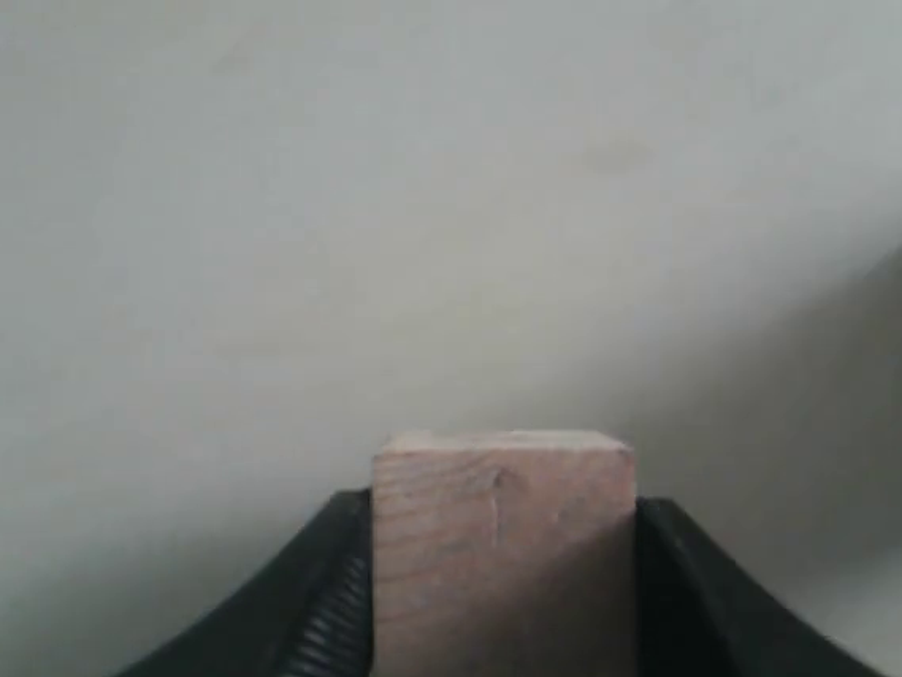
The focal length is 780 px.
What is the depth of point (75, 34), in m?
0.17
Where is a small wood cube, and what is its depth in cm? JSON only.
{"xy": [504, 530], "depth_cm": 10.4}
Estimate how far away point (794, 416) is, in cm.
19.0
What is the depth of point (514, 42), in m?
0.18
